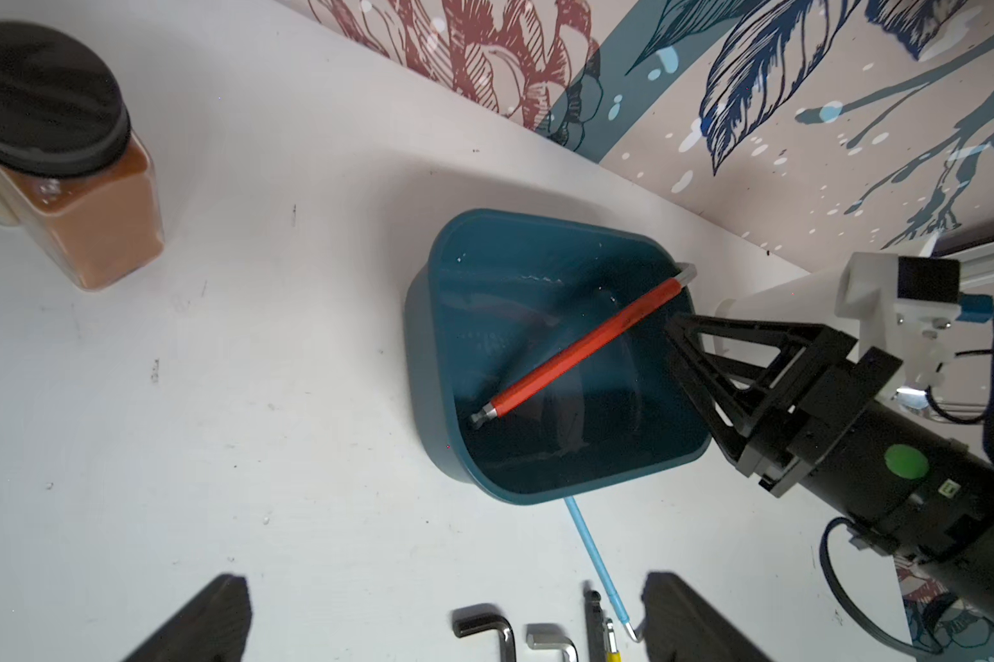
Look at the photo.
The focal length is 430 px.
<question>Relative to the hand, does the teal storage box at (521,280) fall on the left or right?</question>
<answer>right</answer>
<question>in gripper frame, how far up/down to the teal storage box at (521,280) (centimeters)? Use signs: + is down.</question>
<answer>2.7</answer>
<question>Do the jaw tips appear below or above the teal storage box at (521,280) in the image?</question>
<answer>below</answer>
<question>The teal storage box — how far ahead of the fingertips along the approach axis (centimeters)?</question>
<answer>27.4</answer>
